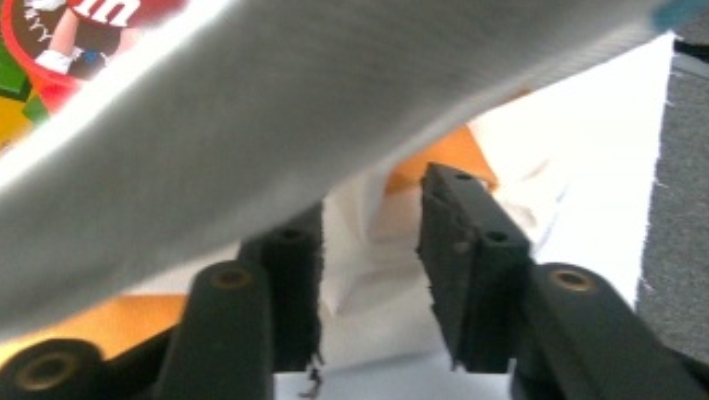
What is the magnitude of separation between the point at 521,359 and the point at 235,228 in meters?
0.05

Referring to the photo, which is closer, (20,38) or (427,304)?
(20,38)

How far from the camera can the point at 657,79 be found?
20.9 centimetres

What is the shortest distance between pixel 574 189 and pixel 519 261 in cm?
12.0

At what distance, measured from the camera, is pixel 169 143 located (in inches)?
2.41

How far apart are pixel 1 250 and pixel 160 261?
0.02 m

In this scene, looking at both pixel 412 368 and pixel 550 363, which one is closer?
pixel 550 363

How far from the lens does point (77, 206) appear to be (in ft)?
0.21

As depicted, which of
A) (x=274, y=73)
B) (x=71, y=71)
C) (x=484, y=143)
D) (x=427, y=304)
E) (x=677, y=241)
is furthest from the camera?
(x=677, y=241)

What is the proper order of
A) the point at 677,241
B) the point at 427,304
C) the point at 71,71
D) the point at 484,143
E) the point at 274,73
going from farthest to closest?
the point at 677,241 > the point at 484,143 > the point at 427,304 > the point at 71,71 > the point at 274,73

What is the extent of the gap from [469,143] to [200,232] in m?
0.10

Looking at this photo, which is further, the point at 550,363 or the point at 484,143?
the point at 484,143

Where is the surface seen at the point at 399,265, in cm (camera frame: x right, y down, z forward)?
(1.2, 1.8, 13.5)

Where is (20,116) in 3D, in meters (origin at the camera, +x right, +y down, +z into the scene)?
(-0.103, -0.026, 0.140)

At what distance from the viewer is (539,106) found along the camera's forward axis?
0.644 feet

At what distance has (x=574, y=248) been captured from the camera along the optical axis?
168mm

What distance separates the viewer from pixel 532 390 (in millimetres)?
71

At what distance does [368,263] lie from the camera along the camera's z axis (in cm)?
13.1

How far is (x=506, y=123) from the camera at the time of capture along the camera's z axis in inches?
7.40

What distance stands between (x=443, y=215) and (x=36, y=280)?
2.70 inches

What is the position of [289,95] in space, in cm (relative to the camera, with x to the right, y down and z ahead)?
(-0.9, -1.4, 6.2)

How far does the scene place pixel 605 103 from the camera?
7.90 inches
